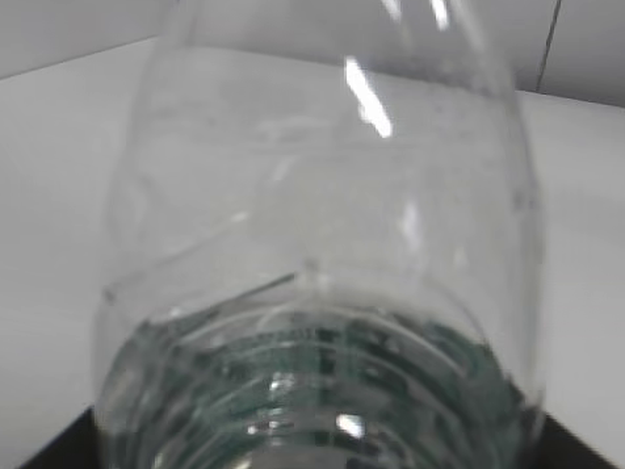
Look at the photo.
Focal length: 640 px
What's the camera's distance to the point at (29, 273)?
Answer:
10.8 in.
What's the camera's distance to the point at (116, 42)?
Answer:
24.2 in.
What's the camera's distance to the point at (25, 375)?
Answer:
8.7 in.
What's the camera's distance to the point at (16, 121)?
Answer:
16.8 in.
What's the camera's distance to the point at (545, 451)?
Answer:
3.5 in.
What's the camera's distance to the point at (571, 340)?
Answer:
11.2 in.
